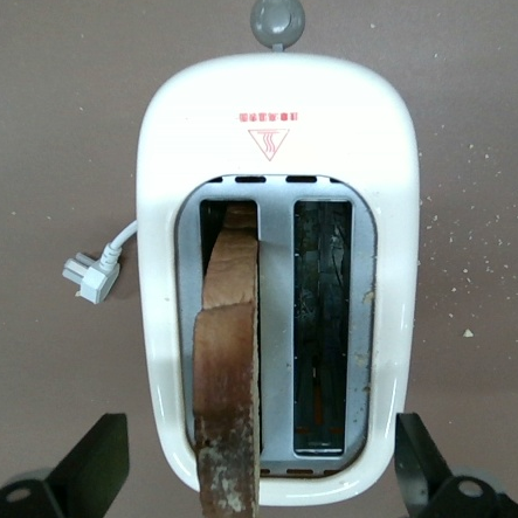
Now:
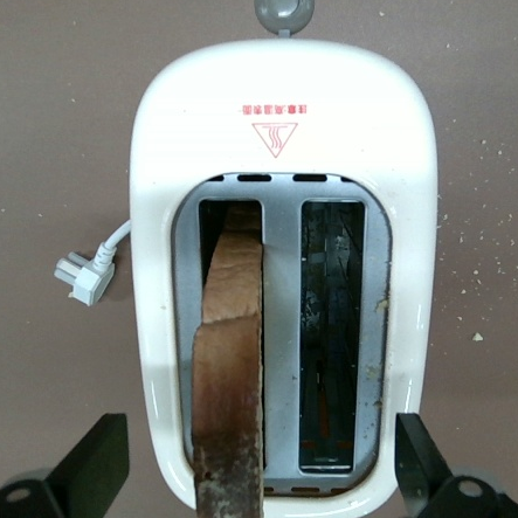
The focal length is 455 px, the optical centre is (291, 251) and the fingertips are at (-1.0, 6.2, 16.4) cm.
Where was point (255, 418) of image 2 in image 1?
[250, 392]
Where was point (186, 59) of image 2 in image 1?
[189, 71]
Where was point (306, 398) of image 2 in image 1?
[302, 389]
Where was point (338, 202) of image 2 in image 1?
[328, 202]
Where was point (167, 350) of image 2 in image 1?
[171, 342]
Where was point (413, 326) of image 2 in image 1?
[398, 316]
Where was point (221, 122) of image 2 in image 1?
[220, 128]
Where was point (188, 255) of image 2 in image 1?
[190, 251]
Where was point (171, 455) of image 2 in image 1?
[174, 440]
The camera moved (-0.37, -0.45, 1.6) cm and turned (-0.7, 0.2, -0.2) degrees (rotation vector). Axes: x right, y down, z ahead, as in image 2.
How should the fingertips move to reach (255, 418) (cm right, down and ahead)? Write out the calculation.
Match in image 1: (250, 392)
Lens distortion: small
Without the rotation = (250, 392) rotated by (0.7, -0.2, 0.2) degrees = (248, 386)
Parallax in y = 386 − 418 = -32 px
Pixels from centre = 386 − 251 = 135 px
Depth = (focal length × move down − pixels from centre × move ahead) ÷ parallax = (455 × (-0.45) − 135 × 1.6) ÷ (-32) = (-204.75 − 216) ÷ (-32) = -420.75 ÷ (-32) = 13.1 cm
Right of the camera = (x − centre x) × depth ÷ focal length = (255 − 291) × 13.1 ÷ 455 = -1.0 cm
Down from the camera = (y − centre y) × depth ÷ focal length = (418 − 251) × 13.1 ÷ 455 = 4.8 cm
Offset = (right, down, depth) − fingertips = (-1.0, 4.8, 13.1) − (-1.0, 6.2, 16.4) = (0.0, -1.4, -3.3) cm
Between the fingers? maybe
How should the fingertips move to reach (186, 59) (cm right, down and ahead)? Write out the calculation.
Match in image 1: (189, 71)
Lens distortion: small
Without the rotation = (189, 71) rotated by (0.7, -0.2, 0.2) degrees = (187, 64)
Parallax in y = 64 − 59 = 5 px, too small to triangulate
Depth ≈ 17.4 cm
Right of the camera = (x − centre x) × depth ÷ focal length = (186 − 291) × 17.4 ÷ 455 = -4.0 cm
Down from the camera = (y − centre y) × depth ÷ focal length = (59 − 251) × 17.4 ÷ 455 = -7.3 cm
Offset = (right, down, depth) − fingertips = (-4.0, -7.3, 17.4) − (-1.0, 6.2, 16.4) = (-3.0, -13.5, 1.0) cm
Between the fingers? no
